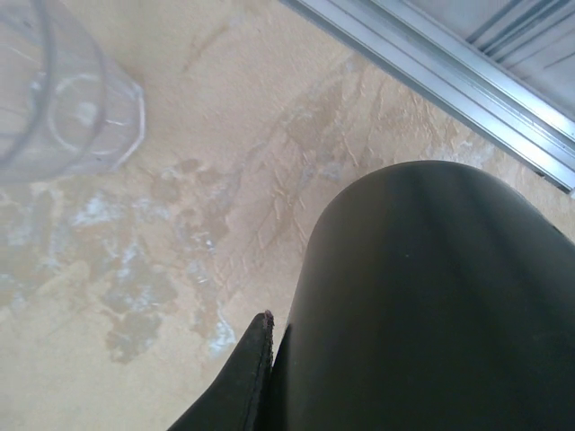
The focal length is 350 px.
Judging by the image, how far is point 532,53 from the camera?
20.1 cm

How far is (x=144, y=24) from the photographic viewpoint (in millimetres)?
191

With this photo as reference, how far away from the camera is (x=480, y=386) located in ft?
0.162

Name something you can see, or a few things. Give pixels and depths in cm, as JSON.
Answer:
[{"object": "dark cup", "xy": [422, 305], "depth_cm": 6.0}]

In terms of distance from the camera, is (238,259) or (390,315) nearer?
(390,315)

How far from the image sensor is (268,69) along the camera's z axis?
0.626 feet

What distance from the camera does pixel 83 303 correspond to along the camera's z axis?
0.660 ft

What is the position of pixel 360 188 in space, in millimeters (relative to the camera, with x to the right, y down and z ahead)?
(24, -8, 112)

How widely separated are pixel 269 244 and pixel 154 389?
0.108 metres

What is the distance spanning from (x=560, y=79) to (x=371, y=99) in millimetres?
115

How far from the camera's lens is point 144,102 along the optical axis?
19.4 cm

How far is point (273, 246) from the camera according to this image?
196mm

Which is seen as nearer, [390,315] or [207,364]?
[390,315]

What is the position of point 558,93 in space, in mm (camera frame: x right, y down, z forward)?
(163, -71, 210)

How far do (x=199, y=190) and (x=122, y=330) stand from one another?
9.2 centimetres

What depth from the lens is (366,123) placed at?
0.627 feet

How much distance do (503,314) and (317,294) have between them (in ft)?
0.118

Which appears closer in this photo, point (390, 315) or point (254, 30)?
point (390, 315)
